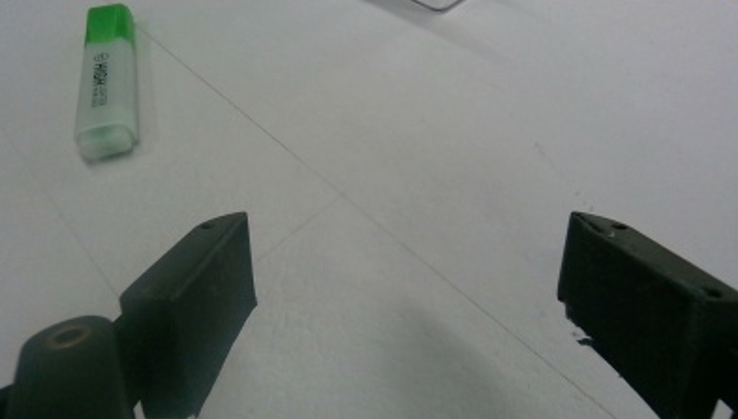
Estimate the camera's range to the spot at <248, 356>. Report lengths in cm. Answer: Roughly 14.0 cm from the viewpoint.
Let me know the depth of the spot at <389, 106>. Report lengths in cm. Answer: I'd say 21.4 cm.
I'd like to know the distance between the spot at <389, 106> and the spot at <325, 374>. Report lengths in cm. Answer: They're about 13.6 cm apart.
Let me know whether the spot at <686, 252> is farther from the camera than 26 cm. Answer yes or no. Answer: No.
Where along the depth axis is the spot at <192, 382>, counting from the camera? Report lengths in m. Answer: Roughly 0.069 m from the viewpoint.
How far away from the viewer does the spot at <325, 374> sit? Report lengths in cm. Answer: 13.6 cm.
